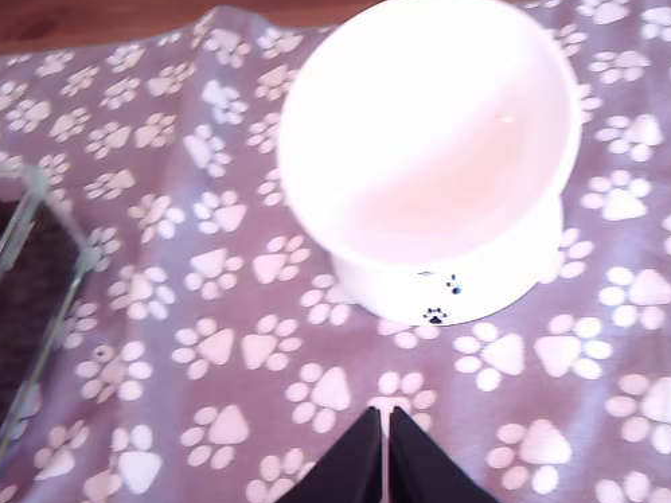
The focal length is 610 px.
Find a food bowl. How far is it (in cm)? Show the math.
Position in the image: (429, 127)
Edges: (280, 127), (565, 183)
Size in pixels = sqrt((565 - 280)^2 + (183 - 127)^2) = 290 px
True size ≈ 12.8 cm
Depth = focal length * true size / size in pixels = 610 * 12.8 / 290 = 26.9 cm
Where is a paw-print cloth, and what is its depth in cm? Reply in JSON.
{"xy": [621, 405], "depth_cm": 25.2}
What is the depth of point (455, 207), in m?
0.273
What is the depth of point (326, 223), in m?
0.270
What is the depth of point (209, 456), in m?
0.285
